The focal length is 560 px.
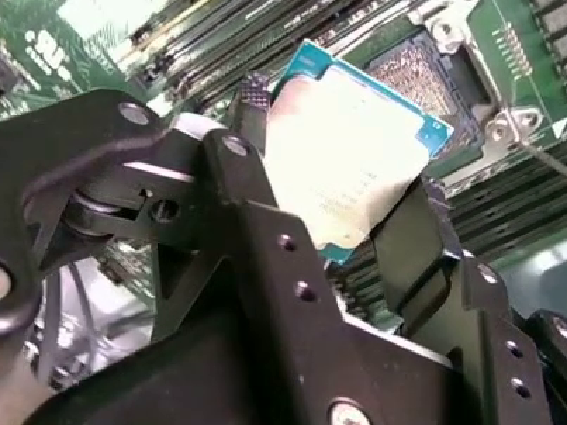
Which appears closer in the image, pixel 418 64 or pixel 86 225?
pixel 86 225

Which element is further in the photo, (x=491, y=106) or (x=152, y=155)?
(x=491, y=106)

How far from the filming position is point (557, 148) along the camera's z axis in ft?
0.705

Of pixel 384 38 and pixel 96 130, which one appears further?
pixel 384 38

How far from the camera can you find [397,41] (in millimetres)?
195

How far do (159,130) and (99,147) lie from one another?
1.7cm

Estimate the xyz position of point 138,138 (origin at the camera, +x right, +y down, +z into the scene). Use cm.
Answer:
(-2.6, -1.3, 9.9)

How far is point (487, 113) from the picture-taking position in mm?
208

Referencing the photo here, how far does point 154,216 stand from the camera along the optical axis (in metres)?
0.105

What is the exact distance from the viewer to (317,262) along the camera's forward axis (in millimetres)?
86

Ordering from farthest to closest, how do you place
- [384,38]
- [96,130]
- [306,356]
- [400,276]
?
[384,38] → [400,276] → [96,130] → [306,356]

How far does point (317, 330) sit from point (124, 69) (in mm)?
142

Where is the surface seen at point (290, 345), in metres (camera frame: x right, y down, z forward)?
(0.001, 0.016, 0.068)

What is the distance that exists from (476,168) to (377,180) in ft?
0.303

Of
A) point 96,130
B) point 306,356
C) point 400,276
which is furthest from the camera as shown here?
point 400,276

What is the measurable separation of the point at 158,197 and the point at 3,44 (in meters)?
0.139

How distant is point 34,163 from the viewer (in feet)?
0.265

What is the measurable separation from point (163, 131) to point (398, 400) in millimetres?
65

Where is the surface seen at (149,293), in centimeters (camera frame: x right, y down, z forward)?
(-6.4, 3.9, 26.9)

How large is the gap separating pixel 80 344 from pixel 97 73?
0.160m

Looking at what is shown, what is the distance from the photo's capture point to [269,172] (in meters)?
0.143

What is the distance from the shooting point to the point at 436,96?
0.203 metres

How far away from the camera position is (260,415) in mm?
67
